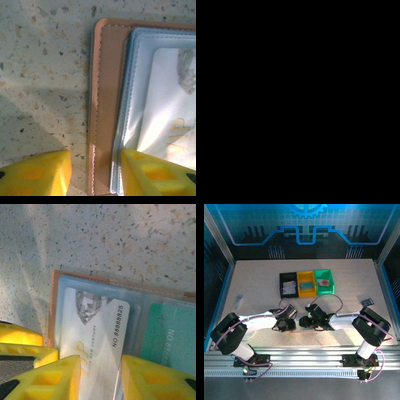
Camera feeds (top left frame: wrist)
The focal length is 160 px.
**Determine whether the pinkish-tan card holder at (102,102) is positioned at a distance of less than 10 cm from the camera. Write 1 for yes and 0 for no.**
1

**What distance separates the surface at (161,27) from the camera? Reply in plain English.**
Approximately 7.8 cm.

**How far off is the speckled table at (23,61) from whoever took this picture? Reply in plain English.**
Estimated at 6.7 cm.

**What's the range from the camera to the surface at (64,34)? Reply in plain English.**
Estimated at 6.8 cm.

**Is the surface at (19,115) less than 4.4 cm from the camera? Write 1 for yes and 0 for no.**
0

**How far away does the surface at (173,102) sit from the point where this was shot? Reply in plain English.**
The depth is 8.2 cm.

